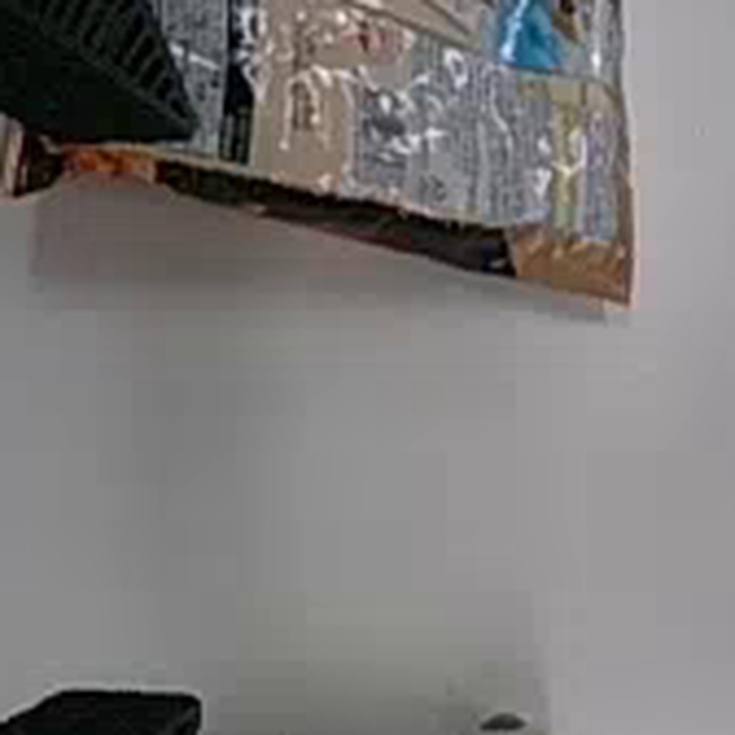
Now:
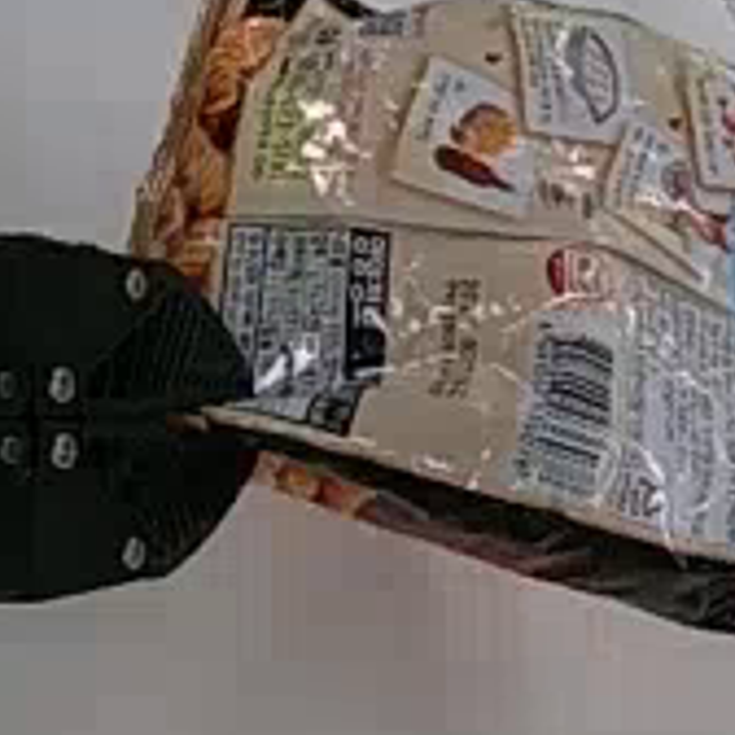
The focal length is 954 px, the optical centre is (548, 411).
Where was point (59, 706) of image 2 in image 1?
[206, 490]
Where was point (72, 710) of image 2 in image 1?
[216, 495]
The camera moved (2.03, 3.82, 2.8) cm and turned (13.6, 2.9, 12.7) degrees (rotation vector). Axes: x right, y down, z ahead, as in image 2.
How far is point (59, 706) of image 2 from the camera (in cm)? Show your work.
Match in image 1: (206, 490)
Lens distortion: small
Without the rotation = (206, 490) rotated by (-13.6, -2.9, -12.7) degrees = (182, 816)
Shift in x = 182 - 59 = 123 px
Pixels from centre = 182 - 548 = -366 px
Depth = (focal length · move right - pixels from centre · move ahead) / shift = (954 · 2.03 - (-366) · 2.8) / 123 = (1936.62 - (-1024.8)) / 123 = 2961.42 / 123 = 24.1 cm
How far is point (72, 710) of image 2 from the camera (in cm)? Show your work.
Match in image 1: (216, 495)
Lens distortion: small
Without the rotation = (216, 495) rotated by (-13.6, -2.9, -12.7) degrees = (194, 819)
Shift in x = 194 - 72 = 122 px
Pixels from centre = 194 - 548 = -354 px
Depth = (focal length · move right - pixels from centre · move ahead) / shift = (954 · 2.03 - (-354) · 2.8) / 122 = (1936.62 - (-991.2)) / 122 = 2927.82 / 122 = 24.0 cm
